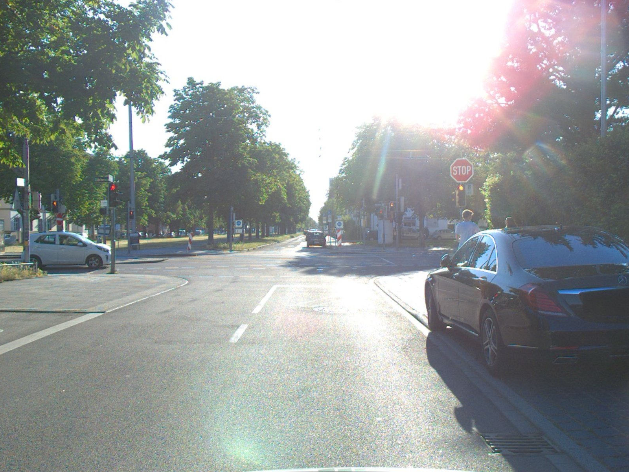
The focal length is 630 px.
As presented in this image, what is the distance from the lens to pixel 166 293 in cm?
1493

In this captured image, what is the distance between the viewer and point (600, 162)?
42.6 feet

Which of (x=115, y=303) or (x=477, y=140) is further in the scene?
(x=477, y=140)

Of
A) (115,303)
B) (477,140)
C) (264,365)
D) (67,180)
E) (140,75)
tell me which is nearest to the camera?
(264,365)

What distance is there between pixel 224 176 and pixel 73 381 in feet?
148

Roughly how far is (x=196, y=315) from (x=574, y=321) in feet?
22.4

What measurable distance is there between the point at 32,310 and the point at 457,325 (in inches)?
289

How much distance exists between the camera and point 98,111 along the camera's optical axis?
15.8m

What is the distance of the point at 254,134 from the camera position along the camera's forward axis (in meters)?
63.8

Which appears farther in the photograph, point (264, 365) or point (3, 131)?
point (3, 131)

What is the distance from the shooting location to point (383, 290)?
54.2 ft

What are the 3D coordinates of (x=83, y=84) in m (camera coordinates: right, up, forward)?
(-5.62, 3.51, 15.65)

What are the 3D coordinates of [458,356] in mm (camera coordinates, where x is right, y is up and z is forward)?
(1763, -1407, 7708)

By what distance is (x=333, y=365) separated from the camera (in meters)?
7.22

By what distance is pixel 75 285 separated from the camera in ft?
53.2

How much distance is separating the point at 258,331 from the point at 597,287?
16.8 ft

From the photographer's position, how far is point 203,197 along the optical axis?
5134cm

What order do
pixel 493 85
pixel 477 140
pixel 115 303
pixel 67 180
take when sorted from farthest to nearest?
pixel 67 180
pixel 477 140
pixel 493 85
pixel 115 303

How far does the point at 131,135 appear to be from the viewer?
4892 cm

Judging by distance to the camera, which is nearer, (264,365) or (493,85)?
(264,365)

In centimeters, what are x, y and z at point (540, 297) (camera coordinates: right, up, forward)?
(213, -56, 591)

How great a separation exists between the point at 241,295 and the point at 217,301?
147 centimetres

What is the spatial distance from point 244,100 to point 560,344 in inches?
2374
